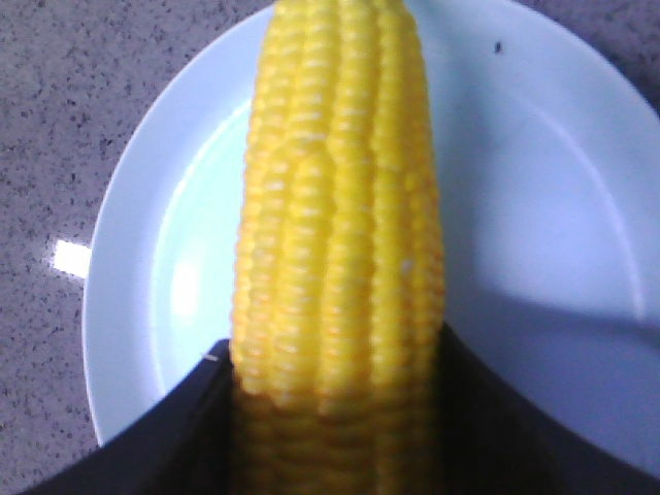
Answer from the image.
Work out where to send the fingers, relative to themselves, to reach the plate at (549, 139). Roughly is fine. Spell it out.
Two inches right / two inches up / one inch forward.
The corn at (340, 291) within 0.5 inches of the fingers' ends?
No.
